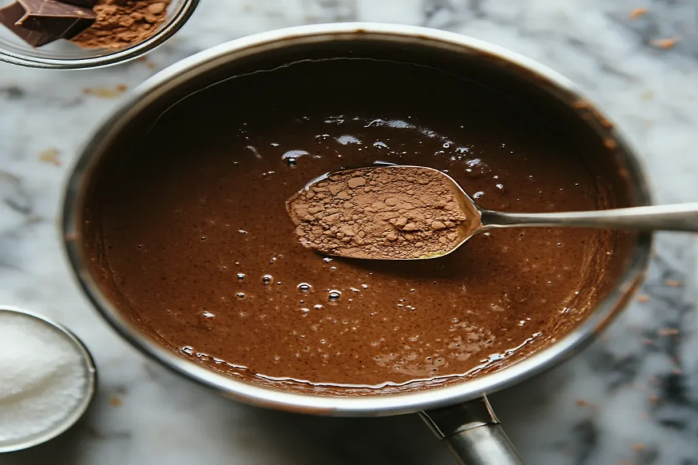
Relative to the camera, the saucepan rim sits at a depth of 393 mm.
Measured from the camera, the chocolate gravy in pan is 421 mm away.
The direct distance between point column 305, row 43 and the chocolate gravy in pan at column 313, row 301 works out to 94 mm.
Point column 600, row 159 is at a depth of 411 mm.
Measured point to point, the saucepan rim at column 309, row 399 and point column 80, row 257 are 92 mm apart.
